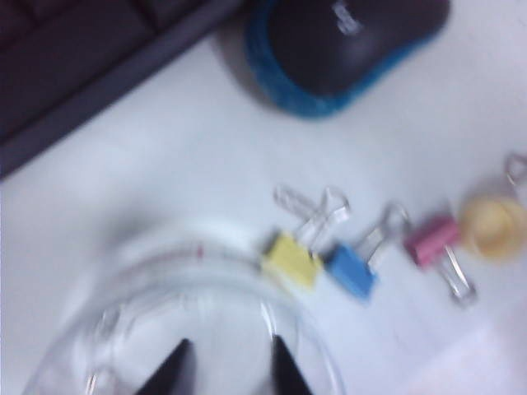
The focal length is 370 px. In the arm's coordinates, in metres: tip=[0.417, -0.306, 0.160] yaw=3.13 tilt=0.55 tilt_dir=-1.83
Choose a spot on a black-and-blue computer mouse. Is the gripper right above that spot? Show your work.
Black-and-blue computer mouse: at (317, 53)
Going straight down, the gripper lands at: (224, 285)
Offset right in the image ≈ 0.029 m
Offset up in the image ≈ 0.092 m
Image right, in the arm's axes = (cos(yaw), sin(yaw)) = (cos(3.13), sin(3.13)) = (-1.000, 0.012)
Image up, in the arm's axes = (-sin(yaw), cos(yaw)) = (-0.012, -1.000)
Move = offset right × image right + offset up × image up = 0.029 × (-1.000, 0.012) + 0.092 × (-0.012, -1.000) = (-0.030, -0.092) m
Target = tip + move = (0.417, -0.306) + (-0.030, -0.092) = (0.387, -0.398) m
Distance to move = √((-0.030)² + (-0.092)²) = 0.097 m
Lined up (within 0.02 m)? 0.097 ≥ 0.02, so no
